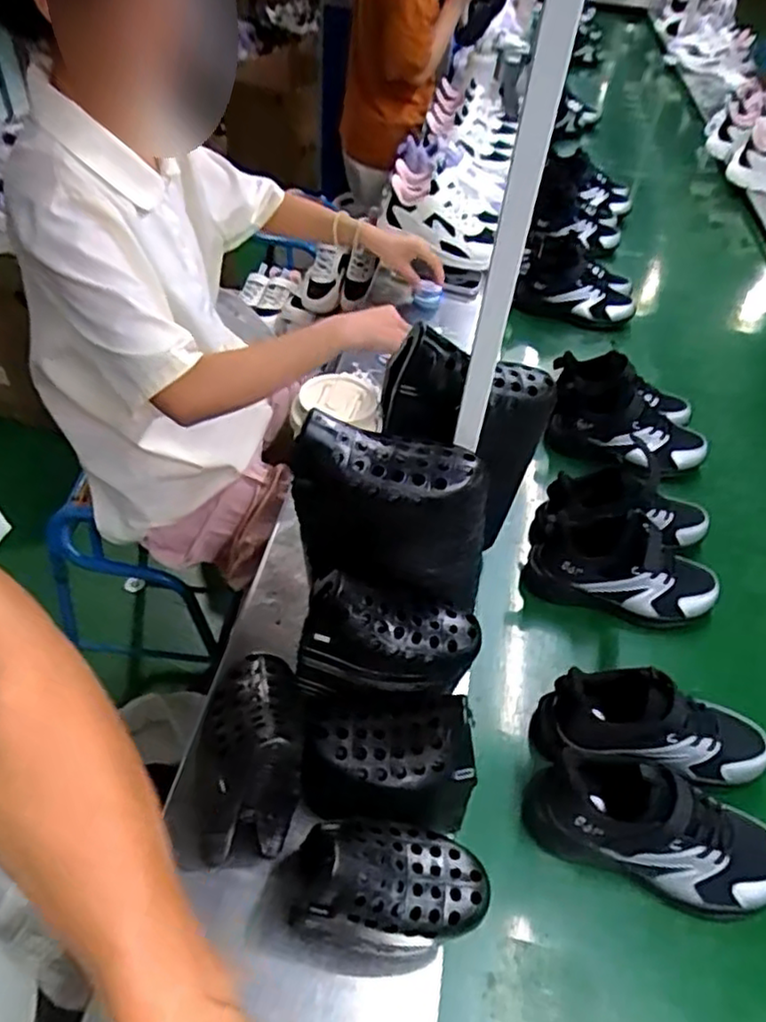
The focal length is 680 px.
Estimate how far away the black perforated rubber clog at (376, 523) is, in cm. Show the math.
Edge pixels: (291, 490), (484, 531)
Real span across the line of sight ~ 16.1 cm
Apparent span = sqrt((484 - 291)**2 + (531 - 490)**2) = 197 px
Distance = focal length * real span / apparent span = 680 * 16.1 / 197 = 55.6 cm
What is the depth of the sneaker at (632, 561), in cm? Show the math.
Edge pixels: (530, 546), (720, 591)
Real span across the line of sight ~ 21.9 cm
Apparent span = sqrt((720 - 530)**2 + (591 - 546)**2) = 195 px
Distance = focal length * real span / apparent span = 680 * 21.9 / 195 = 76.4 cm
